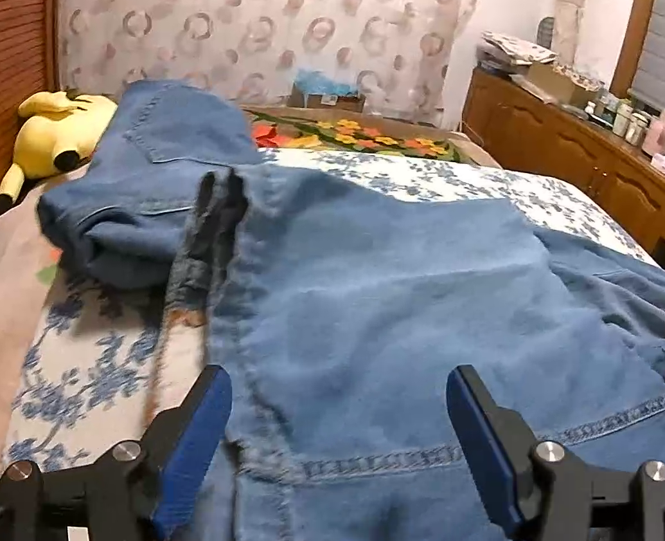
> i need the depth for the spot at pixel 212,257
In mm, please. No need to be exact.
188 millimetres from the camera.
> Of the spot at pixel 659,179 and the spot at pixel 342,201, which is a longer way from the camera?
The spot at pixel 659,179 sits farther back.
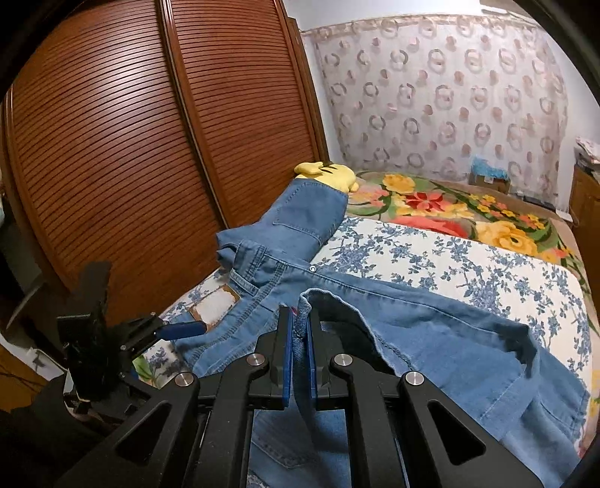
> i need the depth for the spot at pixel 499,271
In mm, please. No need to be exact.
276 millimetres from the camera.
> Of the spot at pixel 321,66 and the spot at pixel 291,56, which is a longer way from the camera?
The spot at pixel 321,66 sits farther back.
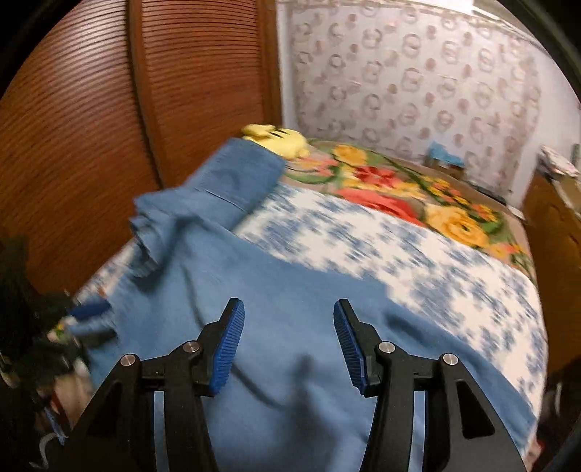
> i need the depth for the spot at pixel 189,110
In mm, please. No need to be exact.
707 millimetres from the camera.
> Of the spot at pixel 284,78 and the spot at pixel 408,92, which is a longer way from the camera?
The spot at pixel 284,78 sits farther back.
